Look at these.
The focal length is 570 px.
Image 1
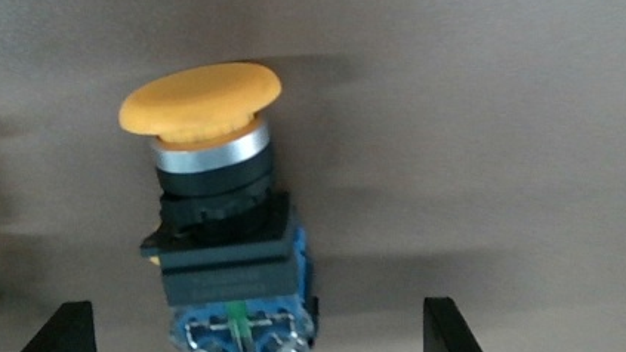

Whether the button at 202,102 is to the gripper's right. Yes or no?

no

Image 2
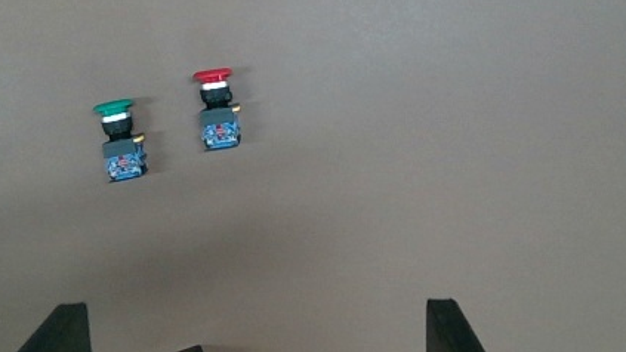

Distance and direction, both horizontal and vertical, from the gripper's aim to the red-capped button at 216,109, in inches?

2.5 inches left and 0.3 inches up

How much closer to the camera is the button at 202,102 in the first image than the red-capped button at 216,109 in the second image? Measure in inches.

16.8 inches

